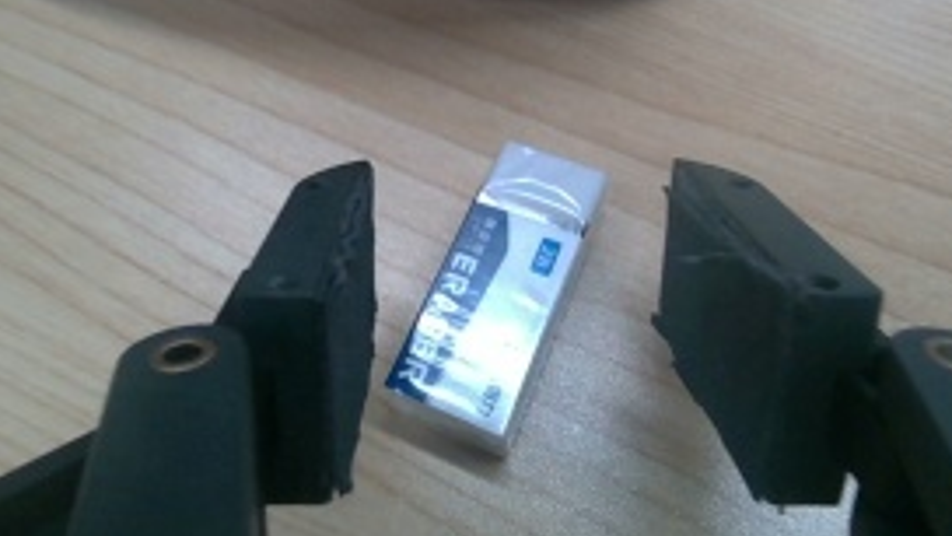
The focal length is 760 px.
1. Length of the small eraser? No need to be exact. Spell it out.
Four centimetres
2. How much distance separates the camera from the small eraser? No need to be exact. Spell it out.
Ten centimetres
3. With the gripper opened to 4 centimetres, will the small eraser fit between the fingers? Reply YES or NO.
YES
